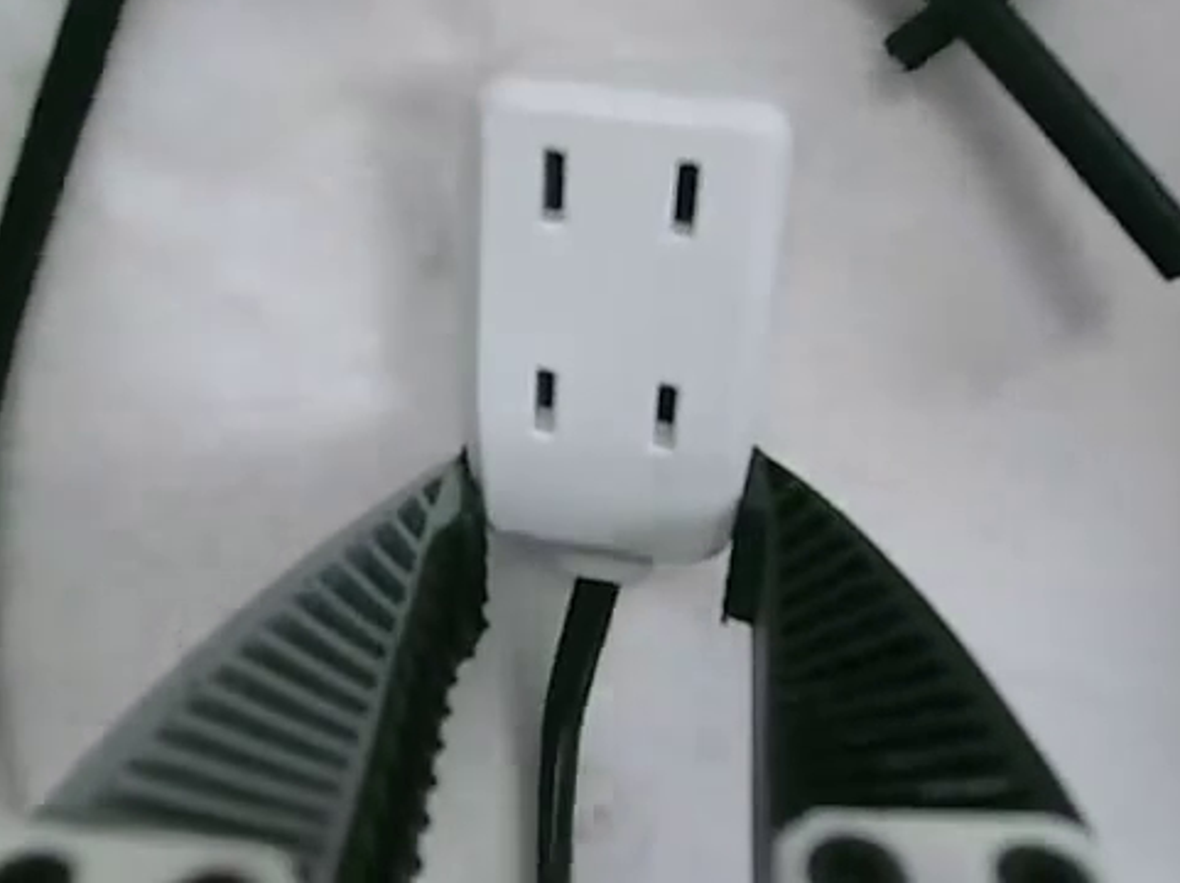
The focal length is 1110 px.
Prompt: What does the outlet block measure across? Tell me briefly.
Response: About 3 cm across.

Prompt: From the camera, how far is the outlet block? Tell me briefly.
Response: Roughly 10 cm from the viewpoint.

